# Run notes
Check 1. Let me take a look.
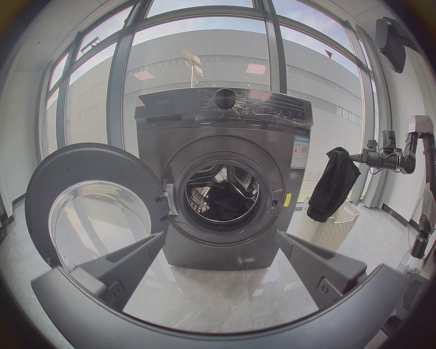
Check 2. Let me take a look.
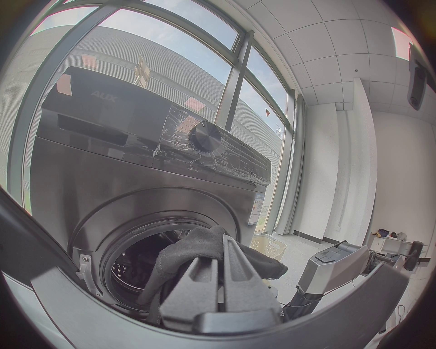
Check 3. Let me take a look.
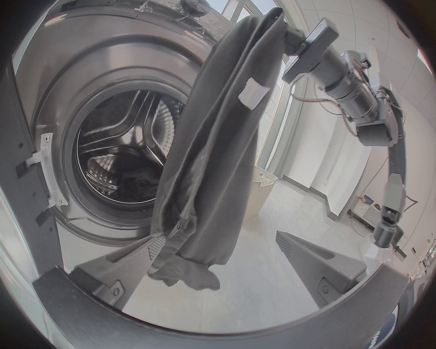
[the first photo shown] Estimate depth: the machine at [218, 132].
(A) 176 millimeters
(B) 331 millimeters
(B)
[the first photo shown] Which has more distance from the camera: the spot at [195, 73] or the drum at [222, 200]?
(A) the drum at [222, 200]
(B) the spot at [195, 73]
(B)
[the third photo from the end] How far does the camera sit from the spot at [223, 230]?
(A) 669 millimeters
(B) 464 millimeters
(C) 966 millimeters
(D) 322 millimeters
(B)
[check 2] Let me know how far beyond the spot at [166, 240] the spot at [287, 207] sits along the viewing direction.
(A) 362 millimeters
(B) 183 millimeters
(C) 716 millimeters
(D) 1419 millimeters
(D)
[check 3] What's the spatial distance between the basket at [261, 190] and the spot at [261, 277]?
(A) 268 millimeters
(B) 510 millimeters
(B)
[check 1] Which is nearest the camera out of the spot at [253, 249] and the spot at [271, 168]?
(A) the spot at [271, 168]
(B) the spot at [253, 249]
(A)
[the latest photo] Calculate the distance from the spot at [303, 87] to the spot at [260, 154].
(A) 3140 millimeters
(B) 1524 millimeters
(B)
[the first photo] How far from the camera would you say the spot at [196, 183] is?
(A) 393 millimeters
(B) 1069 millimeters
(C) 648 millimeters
(C)
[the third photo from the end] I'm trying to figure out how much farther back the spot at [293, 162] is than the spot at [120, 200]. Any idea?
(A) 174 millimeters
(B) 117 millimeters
(B)
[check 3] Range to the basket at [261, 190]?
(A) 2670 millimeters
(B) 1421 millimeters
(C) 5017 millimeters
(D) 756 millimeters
(D)
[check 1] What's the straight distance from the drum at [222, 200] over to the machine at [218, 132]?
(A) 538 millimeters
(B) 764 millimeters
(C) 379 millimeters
(C)
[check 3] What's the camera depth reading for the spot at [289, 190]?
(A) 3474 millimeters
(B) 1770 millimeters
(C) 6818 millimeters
(B)
